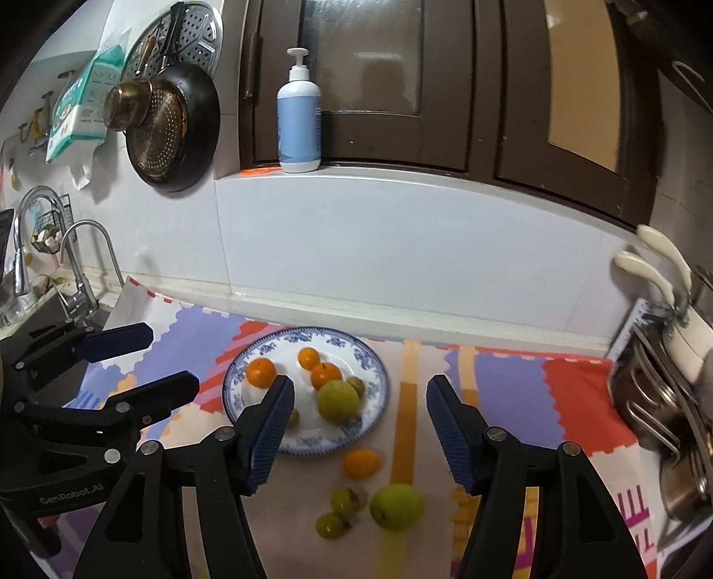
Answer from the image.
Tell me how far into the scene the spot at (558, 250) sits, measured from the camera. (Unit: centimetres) 30.9 cm
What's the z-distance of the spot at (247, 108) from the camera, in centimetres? 33.4 cm
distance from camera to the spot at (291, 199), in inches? 13.7 in
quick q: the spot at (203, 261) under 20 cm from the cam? no
